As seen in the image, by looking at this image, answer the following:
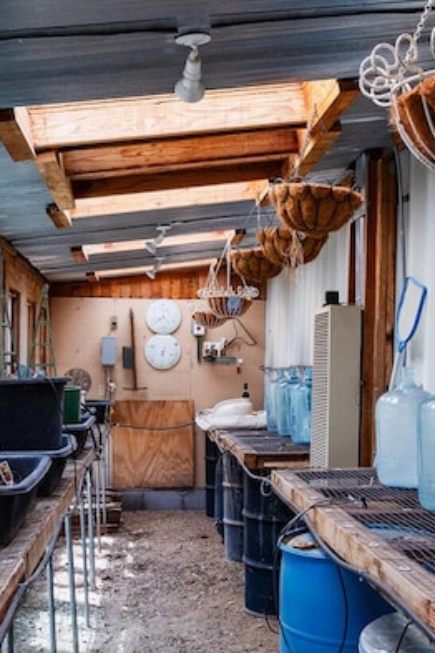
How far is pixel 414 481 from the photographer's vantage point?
3.03 m

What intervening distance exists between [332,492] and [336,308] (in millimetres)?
1528

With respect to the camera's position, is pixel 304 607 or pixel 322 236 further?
pixel 322 236

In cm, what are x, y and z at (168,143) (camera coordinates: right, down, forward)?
(-23, -86, 429)

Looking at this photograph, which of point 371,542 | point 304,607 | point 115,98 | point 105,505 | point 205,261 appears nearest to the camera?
point 371,542

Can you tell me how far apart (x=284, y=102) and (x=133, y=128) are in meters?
0.73

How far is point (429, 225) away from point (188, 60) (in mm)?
1482

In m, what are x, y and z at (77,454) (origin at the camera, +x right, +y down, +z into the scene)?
(-0.62, 0.57, 4.07)

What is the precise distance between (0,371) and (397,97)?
445cm

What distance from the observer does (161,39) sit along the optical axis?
2.76 m

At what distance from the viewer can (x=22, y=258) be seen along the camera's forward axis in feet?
24.6

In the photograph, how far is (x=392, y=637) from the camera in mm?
2334

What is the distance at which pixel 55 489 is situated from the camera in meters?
3.08

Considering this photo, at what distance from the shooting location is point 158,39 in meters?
2.76

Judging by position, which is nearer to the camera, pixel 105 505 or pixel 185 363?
pixel 105 505

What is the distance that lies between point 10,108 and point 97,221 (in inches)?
109

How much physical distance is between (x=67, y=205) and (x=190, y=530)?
3937 mm

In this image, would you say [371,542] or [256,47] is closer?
[371,542]

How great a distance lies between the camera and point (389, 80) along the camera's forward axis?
2.04m

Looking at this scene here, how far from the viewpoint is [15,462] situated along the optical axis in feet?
8.79

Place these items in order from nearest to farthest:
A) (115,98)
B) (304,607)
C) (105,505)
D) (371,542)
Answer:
1. (371,542)
2. (304,607)
3. (115,98)
4. (105,505)

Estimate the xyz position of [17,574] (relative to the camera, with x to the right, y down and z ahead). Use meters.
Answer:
(-0.40, 0.50, 1.84)

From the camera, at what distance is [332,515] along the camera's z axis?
2517 millimetres
